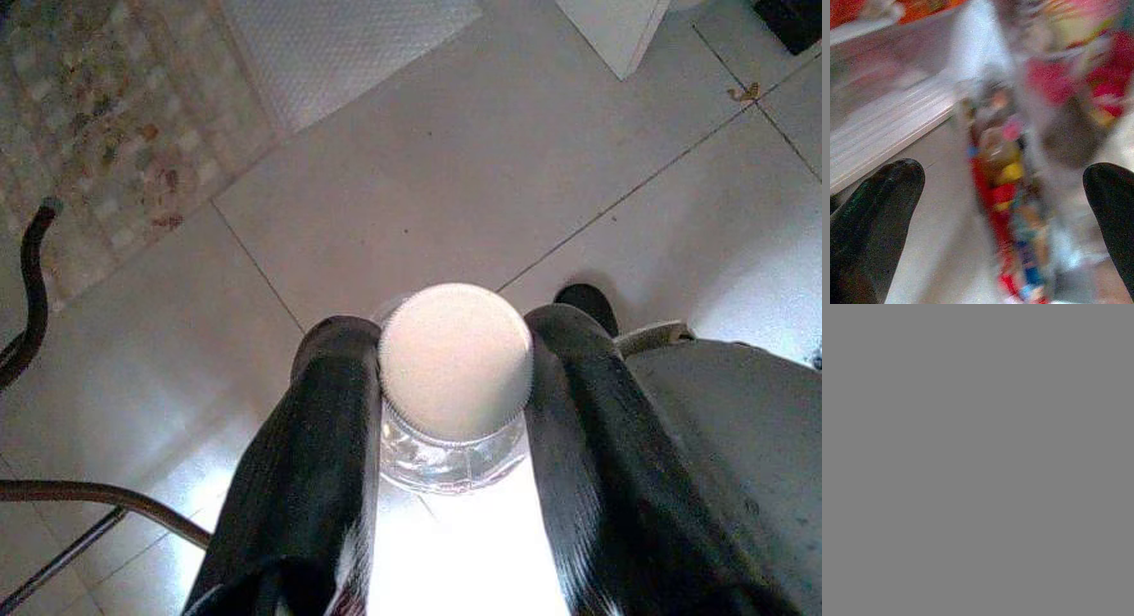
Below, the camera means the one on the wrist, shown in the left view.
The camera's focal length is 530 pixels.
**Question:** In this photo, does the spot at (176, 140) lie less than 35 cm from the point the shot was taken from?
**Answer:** nope

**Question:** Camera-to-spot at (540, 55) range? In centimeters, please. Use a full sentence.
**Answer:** The estimated depth of the spot at (540, 55) from the camera is 60.2 cm.

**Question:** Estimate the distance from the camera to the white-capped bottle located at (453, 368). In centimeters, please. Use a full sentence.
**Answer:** The depth of the white-capped bottle located at (453, 368) is 9.0 cm.

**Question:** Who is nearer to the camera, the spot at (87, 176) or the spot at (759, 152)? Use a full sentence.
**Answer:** Comparing how far the spot at (87, 176) and the spot at (759, 152) are from the camera, the nearer is the spot at (759, 152).

